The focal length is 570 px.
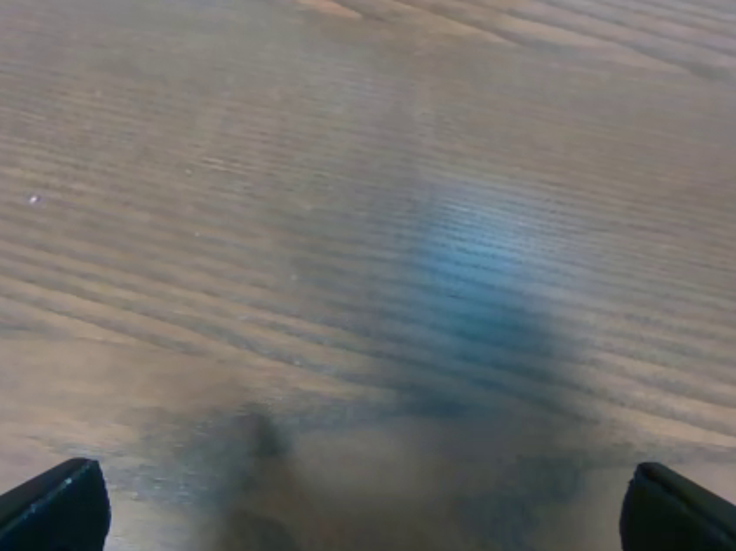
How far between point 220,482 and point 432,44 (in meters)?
0.213

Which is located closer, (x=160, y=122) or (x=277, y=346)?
(x=277, y=346)

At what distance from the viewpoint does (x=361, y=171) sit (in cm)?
22.8

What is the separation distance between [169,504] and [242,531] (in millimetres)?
23

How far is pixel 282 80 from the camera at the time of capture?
0.817ft

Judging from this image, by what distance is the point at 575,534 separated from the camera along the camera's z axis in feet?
0.550

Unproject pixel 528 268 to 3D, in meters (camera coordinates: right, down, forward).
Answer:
(0.060, -0.003, 0.212)

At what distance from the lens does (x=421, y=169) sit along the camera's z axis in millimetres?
231

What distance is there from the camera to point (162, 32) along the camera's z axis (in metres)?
0.258

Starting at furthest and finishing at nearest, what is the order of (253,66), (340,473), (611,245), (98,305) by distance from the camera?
1. (253,66)
2. (611,245)
3. (98,305)
4. (340,473)

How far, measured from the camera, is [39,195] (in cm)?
21.0

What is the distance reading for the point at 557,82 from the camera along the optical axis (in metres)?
0.263

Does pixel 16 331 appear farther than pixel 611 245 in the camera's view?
No

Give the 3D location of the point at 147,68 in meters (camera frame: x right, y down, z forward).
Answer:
(-0.097, -0.090, 0.247)

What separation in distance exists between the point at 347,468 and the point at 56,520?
103mm

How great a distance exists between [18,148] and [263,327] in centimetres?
12.6

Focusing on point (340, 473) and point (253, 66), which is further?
point (253, 66)

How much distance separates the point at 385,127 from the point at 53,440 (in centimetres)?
16.9

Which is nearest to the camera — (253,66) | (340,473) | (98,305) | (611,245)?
(340,473)

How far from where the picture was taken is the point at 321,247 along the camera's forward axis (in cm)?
20.9

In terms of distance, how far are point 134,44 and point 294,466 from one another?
0.655ft

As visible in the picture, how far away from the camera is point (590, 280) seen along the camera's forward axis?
0.212 meters

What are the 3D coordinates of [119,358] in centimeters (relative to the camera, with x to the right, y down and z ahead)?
(-8.1, 2.7, 18.2)
